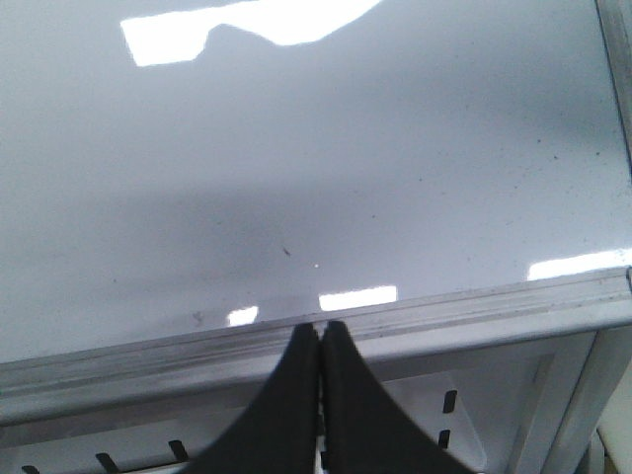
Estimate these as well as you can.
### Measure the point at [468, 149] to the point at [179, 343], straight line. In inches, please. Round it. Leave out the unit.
5

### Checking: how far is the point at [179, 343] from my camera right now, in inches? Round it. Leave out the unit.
7

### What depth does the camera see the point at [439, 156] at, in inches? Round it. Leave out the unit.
8

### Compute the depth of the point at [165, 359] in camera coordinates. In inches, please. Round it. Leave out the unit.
7

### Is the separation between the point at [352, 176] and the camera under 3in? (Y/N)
N

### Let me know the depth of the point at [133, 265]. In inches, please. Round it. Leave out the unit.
7

